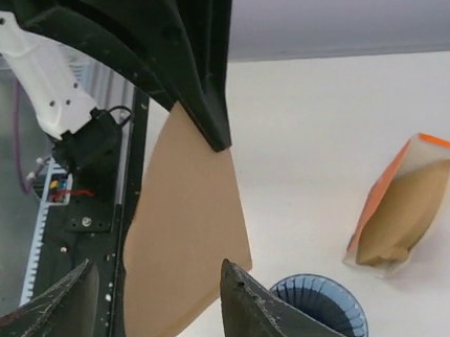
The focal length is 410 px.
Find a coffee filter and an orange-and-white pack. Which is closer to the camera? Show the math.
Coffee filter: pixel (185, 233), depth: about 19.2 cm
Orange-and-white pack: pixel (405, 207), depth: about 49.8 cm
Comparison: 19.2 < 49.8
Answer: coffee filter
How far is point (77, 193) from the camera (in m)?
0.635
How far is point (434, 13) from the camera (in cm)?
70.9
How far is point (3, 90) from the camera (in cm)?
77.0
